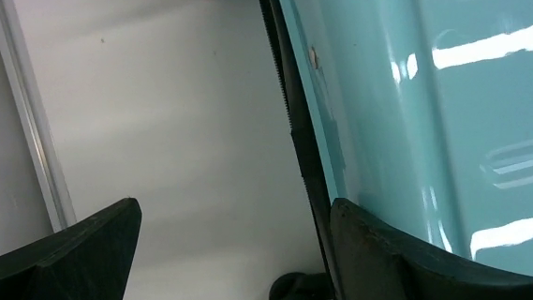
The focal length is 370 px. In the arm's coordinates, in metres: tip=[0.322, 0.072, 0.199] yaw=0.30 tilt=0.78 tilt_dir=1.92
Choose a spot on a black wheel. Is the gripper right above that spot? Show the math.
Black wheel: pixel (283, 286)
Where the gripper would land: (253, 159)
Gap right in the picture: about 0.028 m
Gap up in the picture: about -0.123 m
Picture right, in the arm's axes = (cos(yaw), sin(yaw)) = (cos(0.30), sin(0.30)) = (0.955, 0.296)
Picture up, in the arm's axes = (-sin(yaw), cos(yaw)) = (-0.296, 0.955)
Move = gap right * picture right + gap up * picture up = 0.028 * (0.955, 0.296) + (-0.123) * (-0.296, 0.955) = (0.063, -0.109) m
Target = tip + move = (0.322, 0.072) + (0.063, -0.109) = (0.385, -0.037) m
Distance to move = sqrt(0.063^2 + (-0.109)^2) = 0.126 m
Lined up (within 0.02 m)? 0.126 >= 0.02, so no
